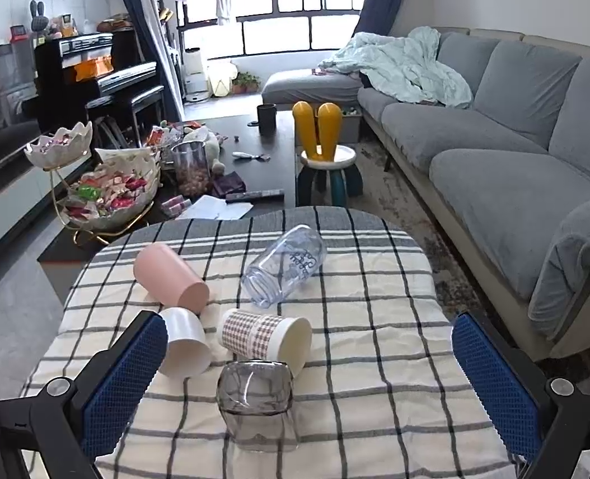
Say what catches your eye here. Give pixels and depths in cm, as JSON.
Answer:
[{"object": "sofa", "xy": [557, 144], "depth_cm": 107.6}]

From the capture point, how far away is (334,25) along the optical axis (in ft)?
13.126

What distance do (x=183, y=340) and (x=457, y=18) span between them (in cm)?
312.6

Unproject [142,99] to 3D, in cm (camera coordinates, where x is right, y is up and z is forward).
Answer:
(-129.0, 114.1, 251.2)

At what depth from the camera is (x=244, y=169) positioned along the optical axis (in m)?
1.091

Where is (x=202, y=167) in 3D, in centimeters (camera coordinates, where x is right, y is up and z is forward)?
(-25.8, 19.7, 92.0)

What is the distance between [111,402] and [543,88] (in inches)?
68.89

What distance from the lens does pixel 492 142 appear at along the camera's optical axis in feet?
3.965

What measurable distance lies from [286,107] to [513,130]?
1.627 metres

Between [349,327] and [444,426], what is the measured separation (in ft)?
0.573

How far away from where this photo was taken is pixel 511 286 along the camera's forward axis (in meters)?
0.700

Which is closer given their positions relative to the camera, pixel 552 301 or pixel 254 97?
pixel 552 301

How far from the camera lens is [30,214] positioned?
153.9cm

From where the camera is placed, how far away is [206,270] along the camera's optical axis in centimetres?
53.2

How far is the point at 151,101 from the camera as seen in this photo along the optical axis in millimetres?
2720

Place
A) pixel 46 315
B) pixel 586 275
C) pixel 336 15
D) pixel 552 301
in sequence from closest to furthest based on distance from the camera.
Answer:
pixel 586 275 < pixel 552 301 < pixel 46 315 < pixel 336 15

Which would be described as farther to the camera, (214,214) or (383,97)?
(383,97)

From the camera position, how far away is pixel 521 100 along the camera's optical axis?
1.286 meters
